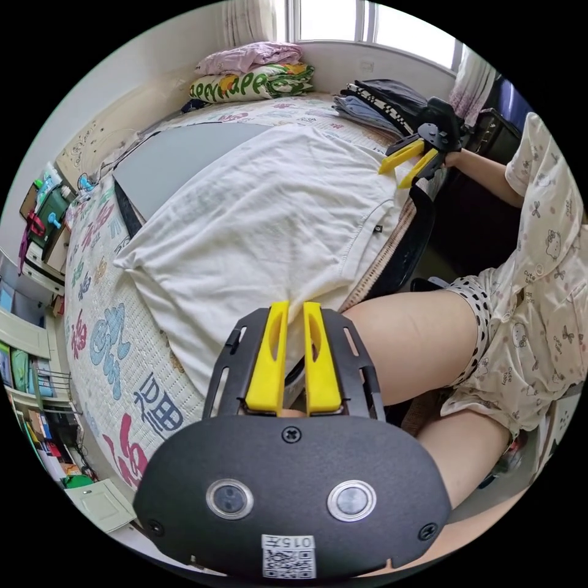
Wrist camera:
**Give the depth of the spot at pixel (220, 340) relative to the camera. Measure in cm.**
Around 24 centimetres.

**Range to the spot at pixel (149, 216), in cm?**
Around 32 centimetres.

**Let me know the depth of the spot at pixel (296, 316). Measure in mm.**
Around 241 millimetres.

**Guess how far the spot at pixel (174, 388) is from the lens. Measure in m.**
Around 0.23 metres.

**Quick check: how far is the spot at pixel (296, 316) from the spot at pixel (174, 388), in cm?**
Around 24 centimetres.

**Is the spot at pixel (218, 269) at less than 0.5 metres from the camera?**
Yes.

